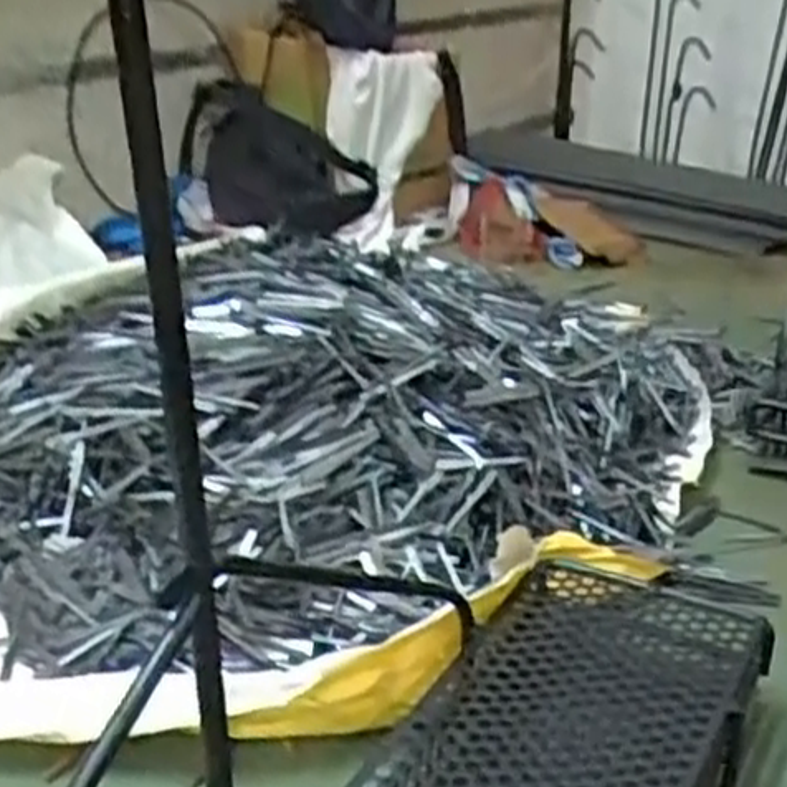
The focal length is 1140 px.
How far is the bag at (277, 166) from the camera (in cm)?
155.4
